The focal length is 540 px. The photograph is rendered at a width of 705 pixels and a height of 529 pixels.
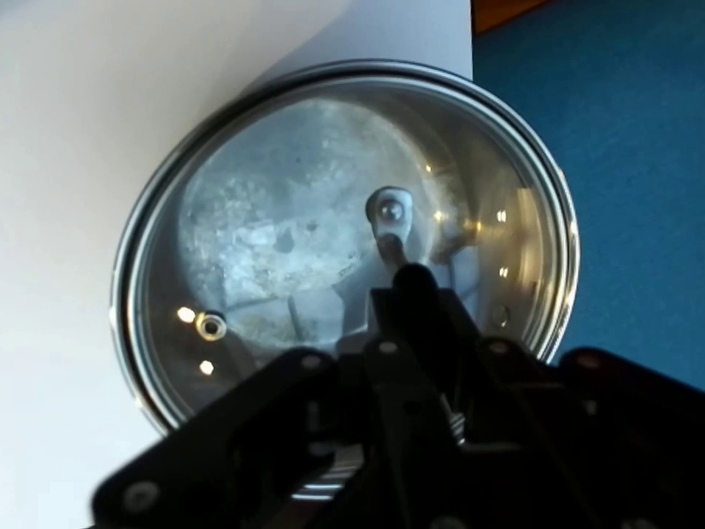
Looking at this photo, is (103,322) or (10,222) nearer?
(10,222)

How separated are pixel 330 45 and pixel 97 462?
0.870ft

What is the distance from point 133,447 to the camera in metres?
0.307

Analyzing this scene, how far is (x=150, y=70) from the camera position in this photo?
9.38 inches

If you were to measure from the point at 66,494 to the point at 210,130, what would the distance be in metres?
0.255

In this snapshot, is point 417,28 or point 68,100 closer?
point 68,100

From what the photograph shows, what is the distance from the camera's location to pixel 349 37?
0.256 meters

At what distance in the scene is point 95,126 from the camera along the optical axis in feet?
0.787

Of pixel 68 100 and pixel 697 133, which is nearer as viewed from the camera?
pixel 68 100

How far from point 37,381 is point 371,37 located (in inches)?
9.76

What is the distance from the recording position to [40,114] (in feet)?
0.762

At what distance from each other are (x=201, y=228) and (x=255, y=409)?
0.564 ft

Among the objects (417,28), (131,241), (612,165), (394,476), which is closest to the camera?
(394,476)

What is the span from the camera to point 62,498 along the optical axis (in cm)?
30.8

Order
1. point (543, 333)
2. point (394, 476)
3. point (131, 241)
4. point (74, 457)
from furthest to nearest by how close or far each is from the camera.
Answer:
1. point (74, 457)
2. point (543, 333)
3. point (131, 241)
4. point (394, 476)

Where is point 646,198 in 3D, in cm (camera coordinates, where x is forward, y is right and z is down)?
(57.7, 29.9, -6.8)

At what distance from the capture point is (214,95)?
249 mm

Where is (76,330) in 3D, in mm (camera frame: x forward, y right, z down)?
(273, -145, 35)

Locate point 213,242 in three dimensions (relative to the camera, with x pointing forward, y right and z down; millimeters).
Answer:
(261, -69, -11)

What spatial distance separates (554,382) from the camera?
0.113 metres

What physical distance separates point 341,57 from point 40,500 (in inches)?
11.85

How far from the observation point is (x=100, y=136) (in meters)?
0.242

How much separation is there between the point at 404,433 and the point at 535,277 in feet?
0.487
